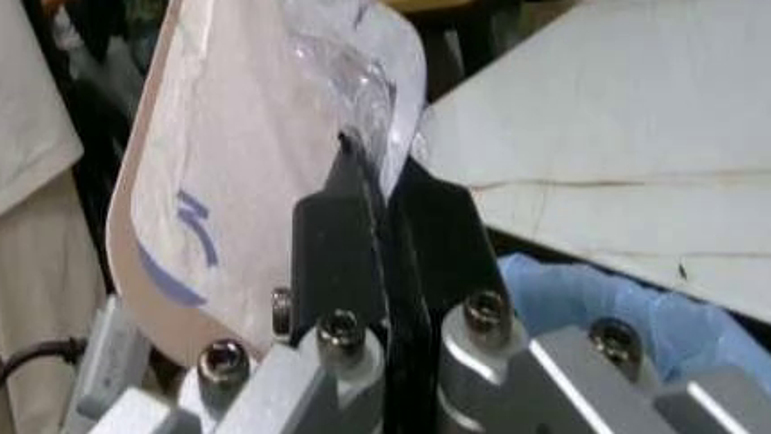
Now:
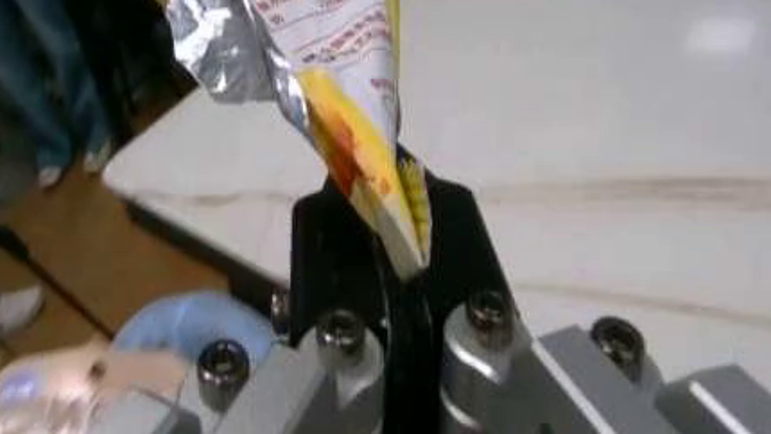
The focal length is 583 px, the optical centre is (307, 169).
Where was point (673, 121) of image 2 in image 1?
out of view
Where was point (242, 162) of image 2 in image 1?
[496, 163]
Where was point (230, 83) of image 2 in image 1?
moved
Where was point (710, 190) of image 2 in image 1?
out of view
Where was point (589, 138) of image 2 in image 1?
out of view
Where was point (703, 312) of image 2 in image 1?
out of view
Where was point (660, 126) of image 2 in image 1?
out of view
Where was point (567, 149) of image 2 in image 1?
out of view
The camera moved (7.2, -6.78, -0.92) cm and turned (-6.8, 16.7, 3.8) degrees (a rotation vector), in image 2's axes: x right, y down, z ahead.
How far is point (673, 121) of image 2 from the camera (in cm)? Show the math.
Same point in image 1: out of view, so can't triangulate
Depth by eye ≈ 41.0 cm
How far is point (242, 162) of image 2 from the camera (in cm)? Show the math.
Same point in image 1: (496, 163)
Lens distortion: small
Corrected for the turn = (496, 163) rotated by (6.8, -16.7, -3.8) degrees = (318, 88)
Disparity in x = 318 − 242 = 76 px
Pixels from centre = 318 − 307 = 11 px
Depth = (focal length × move right − pixels from centre × move ahead) / disparity = (583 × 7.2 − 11 × (-0.92)) / 76 = (4197.6 − (-10.12)) / 76 = 4207.72 / 76 = 55.4 cm
